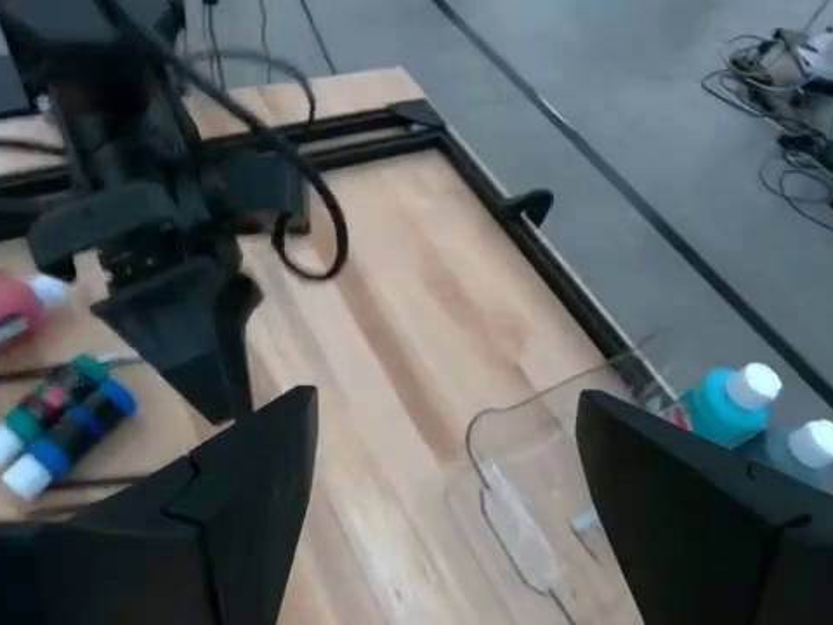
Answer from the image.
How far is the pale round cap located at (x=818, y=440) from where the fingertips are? About 38.6 centimetres.
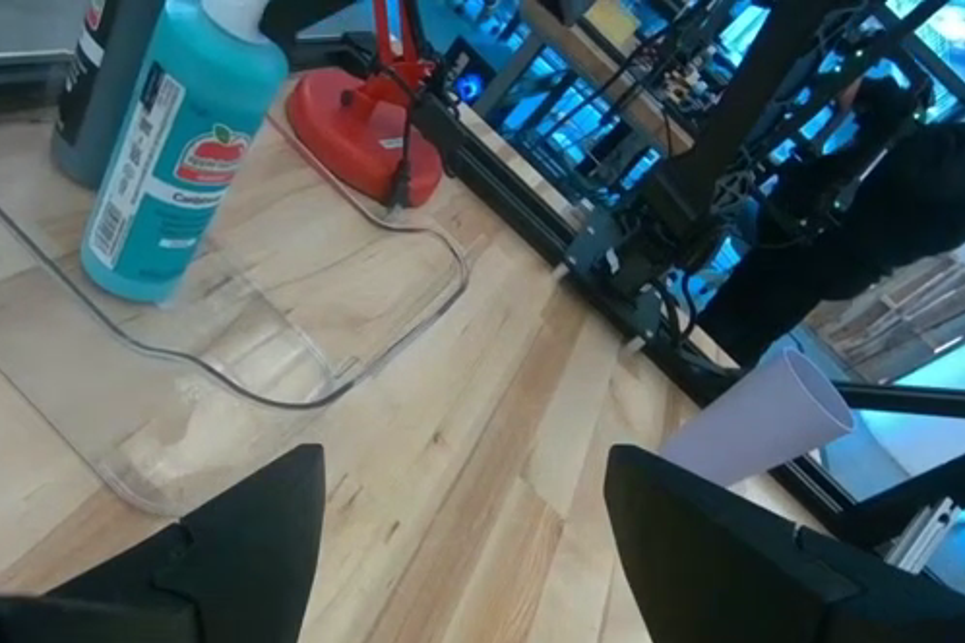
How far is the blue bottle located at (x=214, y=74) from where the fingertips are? About 19.3 centimetres.
